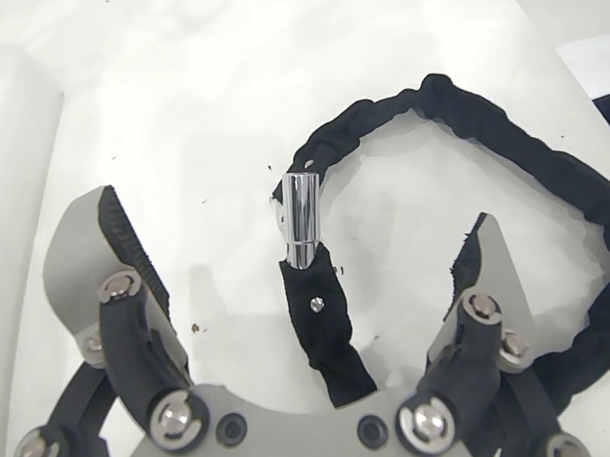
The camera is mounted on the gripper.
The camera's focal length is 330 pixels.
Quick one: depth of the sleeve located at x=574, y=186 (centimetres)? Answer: ~17.7 centimetres
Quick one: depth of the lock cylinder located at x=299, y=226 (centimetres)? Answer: ~16.3 centimetres
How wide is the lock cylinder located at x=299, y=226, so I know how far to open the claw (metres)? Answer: ~0.018 metres
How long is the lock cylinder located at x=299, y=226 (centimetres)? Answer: ~4.8 centimetres
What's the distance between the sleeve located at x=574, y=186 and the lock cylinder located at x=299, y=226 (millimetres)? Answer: ~154 millimetres
